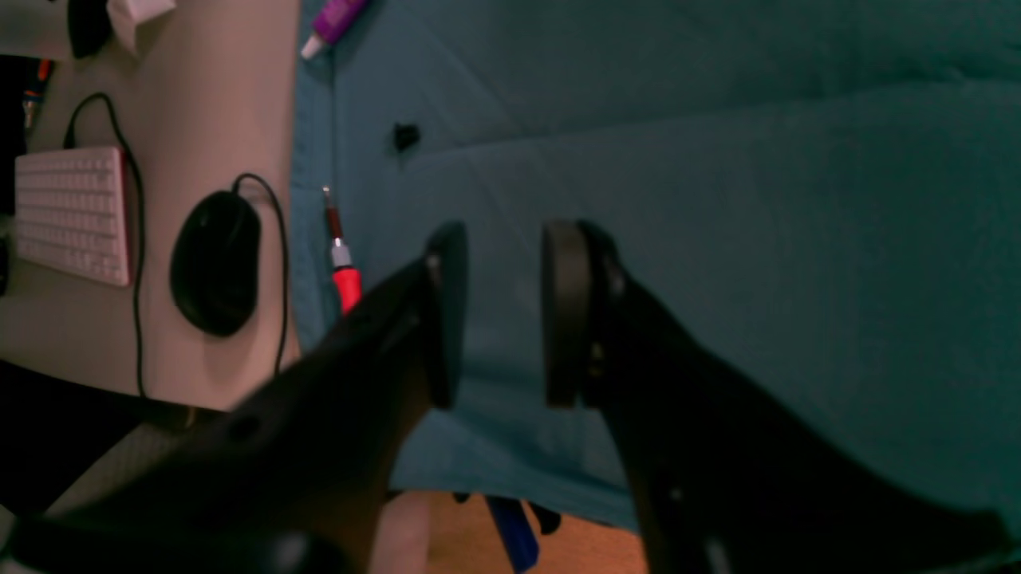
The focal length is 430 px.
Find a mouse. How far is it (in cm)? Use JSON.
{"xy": [214, 260], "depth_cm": 30.4}
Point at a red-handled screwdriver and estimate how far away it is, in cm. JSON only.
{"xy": [345, 273], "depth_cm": 26.3}
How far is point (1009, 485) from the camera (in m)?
0.144
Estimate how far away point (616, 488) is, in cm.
20.1
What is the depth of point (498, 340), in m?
0.231
